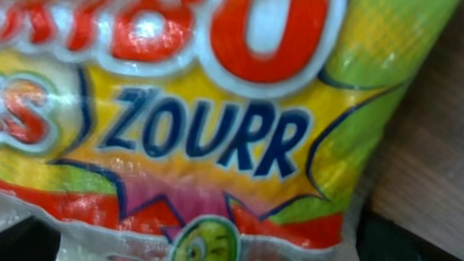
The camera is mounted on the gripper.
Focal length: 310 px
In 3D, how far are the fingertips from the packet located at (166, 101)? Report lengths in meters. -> Around 0.052 m, I'd say.
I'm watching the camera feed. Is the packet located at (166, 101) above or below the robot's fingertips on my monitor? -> In the image, the packet located at (166, 101) is above the robot's fingertips.
